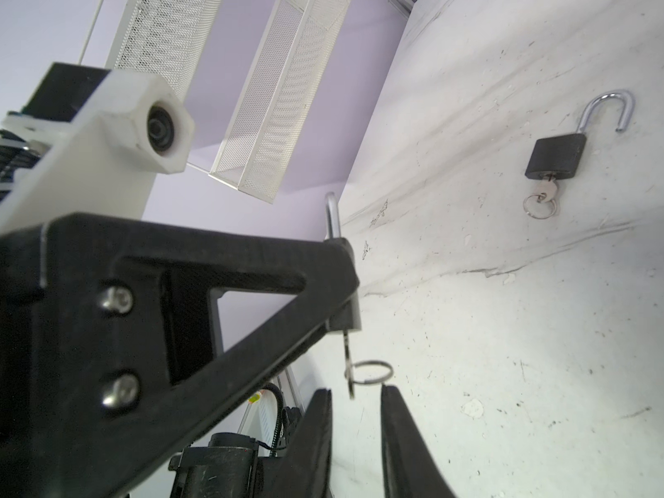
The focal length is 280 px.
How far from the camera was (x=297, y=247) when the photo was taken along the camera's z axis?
0.09m

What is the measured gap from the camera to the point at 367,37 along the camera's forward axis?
1.856ft

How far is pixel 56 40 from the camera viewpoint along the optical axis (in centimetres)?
41.4

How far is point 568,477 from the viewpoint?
144mm

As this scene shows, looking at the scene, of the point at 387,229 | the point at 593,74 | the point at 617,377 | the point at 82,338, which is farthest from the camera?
the point at 387,229

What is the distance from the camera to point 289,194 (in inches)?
22.91

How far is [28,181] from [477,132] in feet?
1.06

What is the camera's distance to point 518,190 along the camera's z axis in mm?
219

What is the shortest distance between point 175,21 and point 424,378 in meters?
0.55

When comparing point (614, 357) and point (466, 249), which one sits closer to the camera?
point (614, 357)

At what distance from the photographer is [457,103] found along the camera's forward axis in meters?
0.32

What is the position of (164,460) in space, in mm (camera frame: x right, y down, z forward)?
(-37, 44, 67)

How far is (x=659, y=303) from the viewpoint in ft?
0.43

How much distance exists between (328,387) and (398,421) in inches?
13.32

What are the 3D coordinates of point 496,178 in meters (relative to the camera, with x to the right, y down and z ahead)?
(0.149, -0.060, 0.241)

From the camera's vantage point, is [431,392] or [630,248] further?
[431,392]

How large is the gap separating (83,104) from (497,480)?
27.9 centimetres
